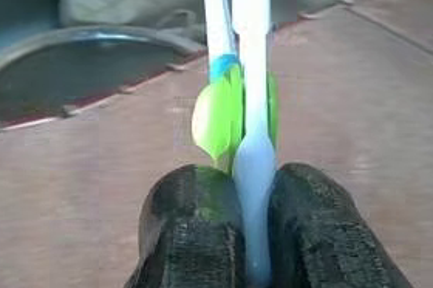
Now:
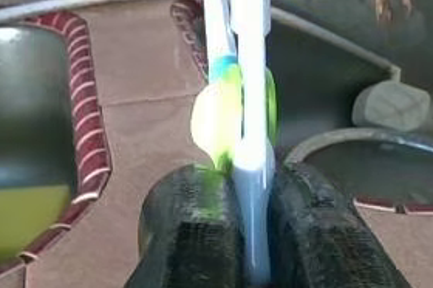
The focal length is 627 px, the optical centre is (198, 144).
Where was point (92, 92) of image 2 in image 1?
out of view
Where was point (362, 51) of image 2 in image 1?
out of view
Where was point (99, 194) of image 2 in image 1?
out of view
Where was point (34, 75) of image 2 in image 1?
out of view
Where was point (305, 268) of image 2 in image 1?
on the gripper
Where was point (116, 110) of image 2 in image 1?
out of view
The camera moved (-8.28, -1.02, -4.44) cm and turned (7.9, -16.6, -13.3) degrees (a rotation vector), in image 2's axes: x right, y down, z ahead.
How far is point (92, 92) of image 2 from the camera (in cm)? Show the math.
In image 1: out of view, so can't triangulate
Depth ≈ 35.7 cm
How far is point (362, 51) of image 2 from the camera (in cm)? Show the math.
In image 1: out of view, so can't triangulate
Depth ≈ 54.8 cm
